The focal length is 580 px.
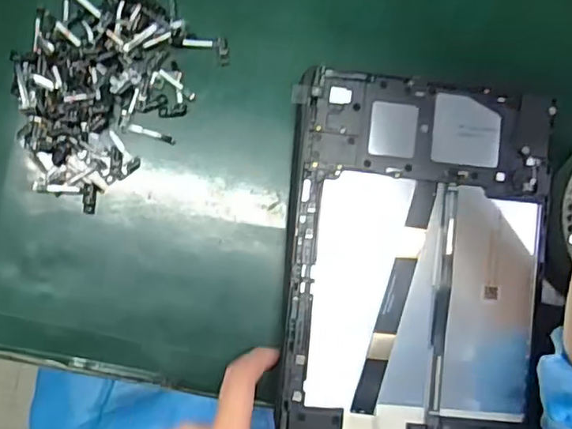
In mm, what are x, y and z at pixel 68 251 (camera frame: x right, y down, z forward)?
(-133, 23, 348)

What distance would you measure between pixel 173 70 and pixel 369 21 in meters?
0.13

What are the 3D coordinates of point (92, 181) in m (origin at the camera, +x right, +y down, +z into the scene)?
(-0.118, -0.020, 0.351)

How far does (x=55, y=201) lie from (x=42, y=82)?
2.82 inches

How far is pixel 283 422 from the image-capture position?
0.33 metres

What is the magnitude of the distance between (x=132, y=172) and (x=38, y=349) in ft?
0.40

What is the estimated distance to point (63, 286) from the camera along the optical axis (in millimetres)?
346

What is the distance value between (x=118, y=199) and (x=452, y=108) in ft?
0.69

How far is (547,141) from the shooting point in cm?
36.2

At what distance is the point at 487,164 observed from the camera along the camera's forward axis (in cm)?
36.1

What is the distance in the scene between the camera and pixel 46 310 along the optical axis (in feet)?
1.12

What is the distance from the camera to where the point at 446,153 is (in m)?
0.36

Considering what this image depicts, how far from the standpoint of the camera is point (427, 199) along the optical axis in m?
0.35

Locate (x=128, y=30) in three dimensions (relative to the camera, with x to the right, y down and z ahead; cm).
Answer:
(-9.6, -11.1, 35.5)

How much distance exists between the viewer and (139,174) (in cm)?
35.6

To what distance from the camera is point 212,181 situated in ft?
1.19

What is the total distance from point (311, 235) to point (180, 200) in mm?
85

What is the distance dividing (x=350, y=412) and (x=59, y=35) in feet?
0.93
